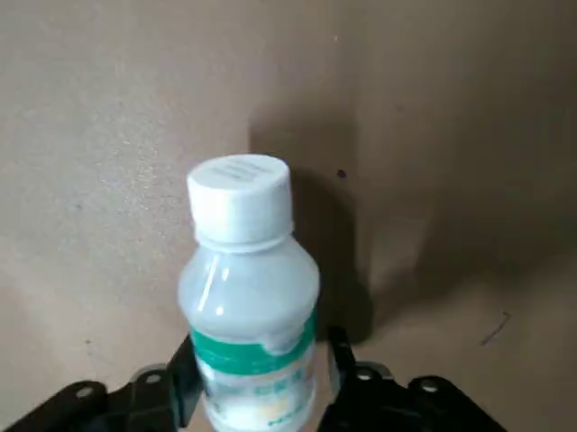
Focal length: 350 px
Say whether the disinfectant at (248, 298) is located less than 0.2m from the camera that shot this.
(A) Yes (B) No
A
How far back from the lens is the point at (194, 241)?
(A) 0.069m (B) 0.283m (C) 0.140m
C
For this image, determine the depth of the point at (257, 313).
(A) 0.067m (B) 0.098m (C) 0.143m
B
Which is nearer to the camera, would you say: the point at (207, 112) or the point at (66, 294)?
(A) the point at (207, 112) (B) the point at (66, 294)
A
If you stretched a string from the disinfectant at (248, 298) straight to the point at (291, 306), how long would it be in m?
0.013m
